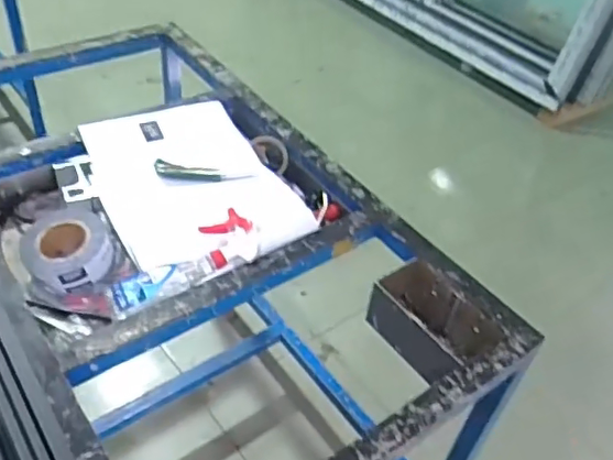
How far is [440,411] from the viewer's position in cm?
83.0

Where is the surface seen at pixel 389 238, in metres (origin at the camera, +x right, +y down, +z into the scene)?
(0.149, 0.015, 1.110)

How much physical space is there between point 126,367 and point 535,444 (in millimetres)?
1203

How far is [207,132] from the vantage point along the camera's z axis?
126.7cm

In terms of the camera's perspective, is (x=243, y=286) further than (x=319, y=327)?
No

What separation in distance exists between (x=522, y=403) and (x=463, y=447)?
0.692 meters

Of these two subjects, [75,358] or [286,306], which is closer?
[75,358]

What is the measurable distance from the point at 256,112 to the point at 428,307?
0.569 metres

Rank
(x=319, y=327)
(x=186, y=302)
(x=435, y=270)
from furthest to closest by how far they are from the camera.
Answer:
(x=319, y=327), (x=435, y=270), (x=186, y=302)

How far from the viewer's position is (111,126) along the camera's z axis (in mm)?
1243

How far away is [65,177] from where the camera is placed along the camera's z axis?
3.911ft

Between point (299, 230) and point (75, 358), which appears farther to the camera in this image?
point (299, 230)

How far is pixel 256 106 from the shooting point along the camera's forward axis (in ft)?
4.425

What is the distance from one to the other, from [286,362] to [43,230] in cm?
96.3

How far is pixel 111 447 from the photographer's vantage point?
5.725 ft

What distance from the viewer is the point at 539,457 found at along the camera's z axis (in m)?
1.717

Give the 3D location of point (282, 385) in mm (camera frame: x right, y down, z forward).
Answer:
(-71, 457, 1799)

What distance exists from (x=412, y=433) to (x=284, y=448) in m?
0.888

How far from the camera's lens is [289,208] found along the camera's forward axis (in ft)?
3.689

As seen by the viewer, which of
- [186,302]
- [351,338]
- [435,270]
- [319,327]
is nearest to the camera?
[186,302]

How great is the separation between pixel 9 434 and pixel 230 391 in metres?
1.063

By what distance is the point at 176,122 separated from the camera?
1.271 m

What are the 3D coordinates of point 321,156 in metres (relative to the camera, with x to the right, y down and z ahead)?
(0.031, -0.149, 1.244)
